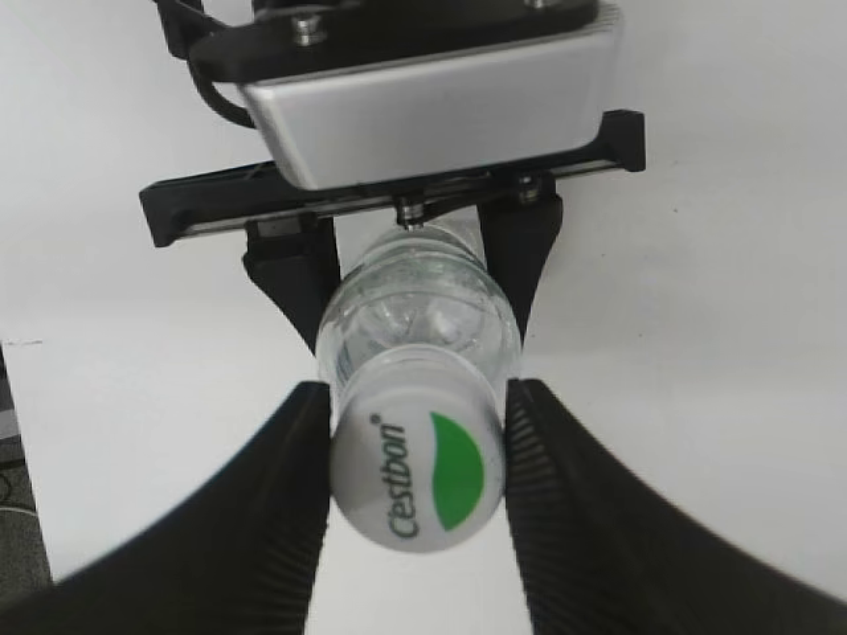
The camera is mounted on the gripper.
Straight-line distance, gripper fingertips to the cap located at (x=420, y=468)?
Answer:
1.0 centimetres.
